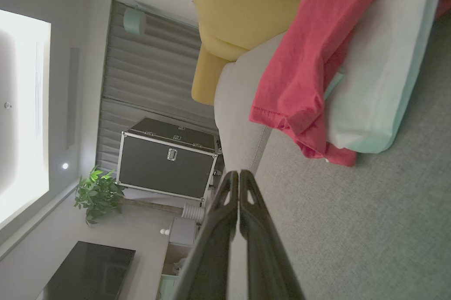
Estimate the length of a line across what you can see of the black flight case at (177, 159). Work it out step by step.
Physical size: about 121.8 cm
Opposite edges: (119, 148), (217, 168)
Size in the image = sqrt((217 - 119)^2 + (168 - 148)^2) = 100 px
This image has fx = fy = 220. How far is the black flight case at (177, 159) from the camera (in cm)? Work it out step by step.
Distance = focal length * physical size / size in the image = 220 * 121.8 / 100 = 268.0 cm
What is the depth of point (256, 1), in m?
0.55
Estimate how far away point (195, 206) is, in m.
3.60
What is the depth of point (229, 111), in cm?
104.3
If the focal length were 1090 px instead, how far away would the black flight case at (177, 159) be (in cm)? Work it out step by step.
Distance = focal length * physical size / size in the image = 1090 * 121.8 / 100 = 1327.6 cm
